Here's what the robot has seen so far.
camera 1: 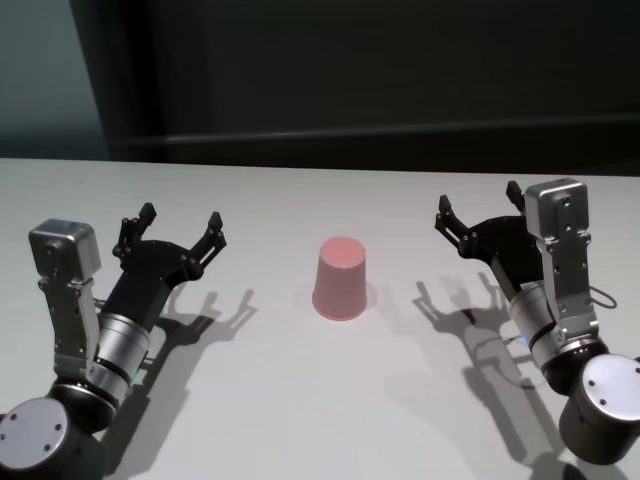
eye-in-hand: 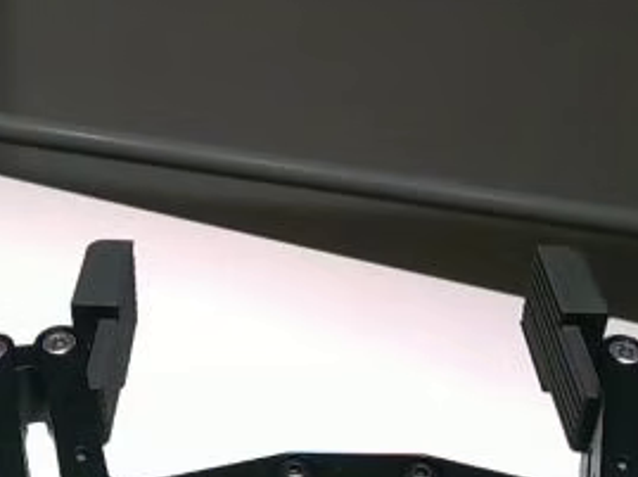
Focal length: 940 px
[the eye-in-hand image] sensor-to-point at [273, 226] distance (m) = 0.972
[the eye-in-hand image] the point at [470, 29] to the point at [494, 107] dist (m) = 0.087
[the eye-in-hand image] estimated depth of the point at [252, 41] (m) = 0.891
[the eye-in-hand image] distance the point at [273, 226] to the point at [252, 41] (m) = 0.196
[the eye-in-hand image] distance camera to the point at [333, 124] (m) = 0.938
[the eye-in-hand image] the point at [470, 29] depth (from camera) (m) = 0.878
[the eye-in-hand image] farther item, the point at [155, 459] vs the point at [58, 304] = point at [58, 304]
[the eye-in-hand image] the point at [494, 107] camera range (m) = 0.922
